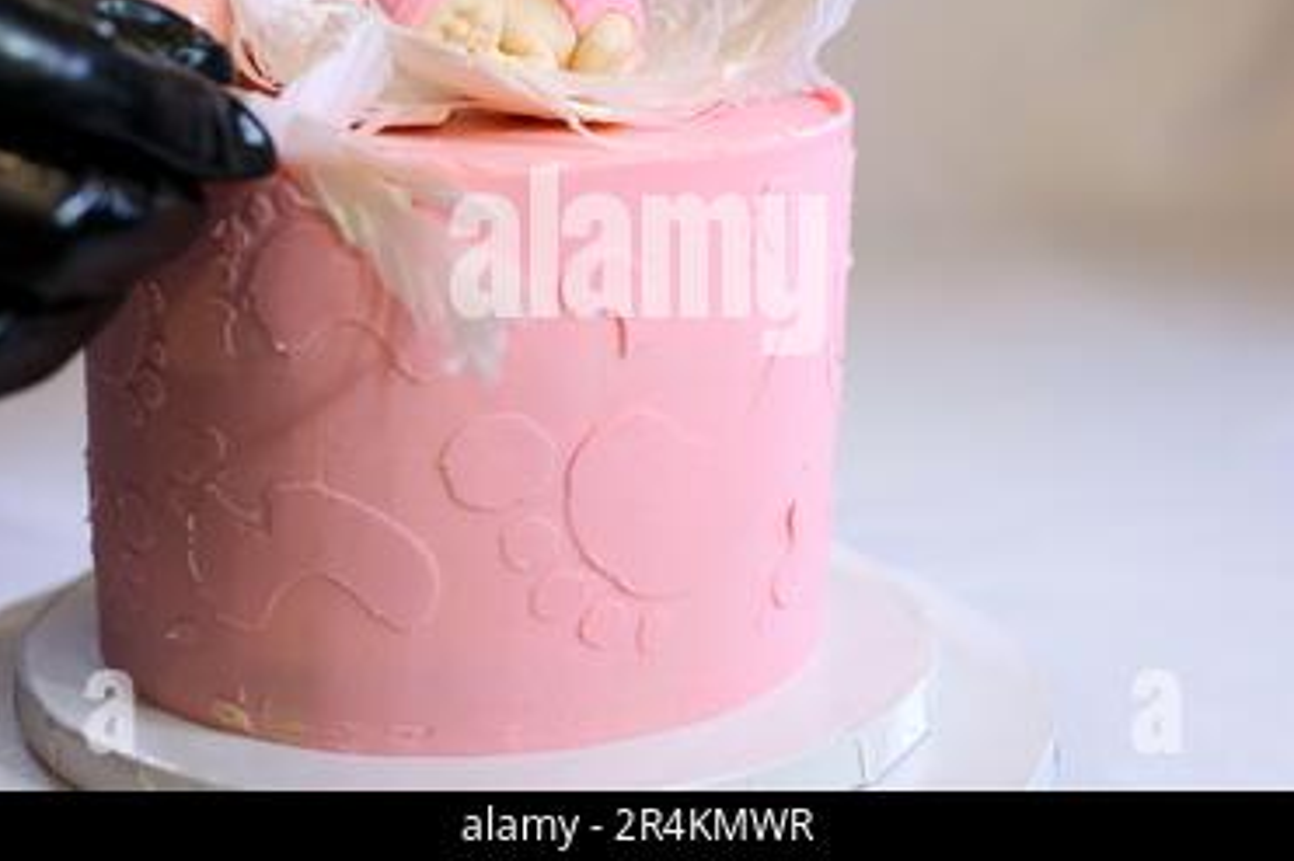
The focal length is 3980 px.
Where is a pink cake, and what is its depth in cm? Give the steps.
Location: (465, 486)
Edges: (95, 549), (835, 395)
Size in the image = √((835 - 95)² + (549 - 395)²) = 756 px
Real size ≈ 17.6 cm
Depth = focal length × real size / size in the image = 3980 × 17.6 / 756 = 92.7 cm
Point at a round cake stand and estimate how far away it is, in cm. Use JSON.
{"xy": [803, 733], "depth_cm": 93.8}
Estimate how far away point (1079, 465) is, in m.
1.251
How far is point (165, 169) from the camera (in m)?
0.841
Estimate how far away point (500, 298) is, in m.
0.901
